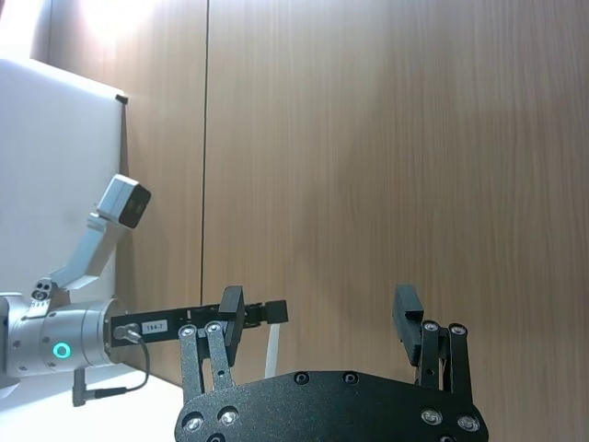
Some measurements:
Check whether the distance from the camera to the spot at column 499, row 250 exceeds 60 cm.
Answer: no
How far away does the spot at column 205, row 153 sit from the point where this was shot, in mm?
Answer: 698 mm
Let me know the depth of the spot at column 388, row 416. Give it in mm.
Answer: 105 mm
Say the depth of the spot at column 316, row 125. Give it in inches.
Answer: 21.4 in
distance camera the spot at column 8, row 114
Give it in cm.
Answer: 70.1 cm
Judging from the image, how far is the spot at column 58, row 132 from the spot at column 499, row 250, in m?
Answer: 0.860 m
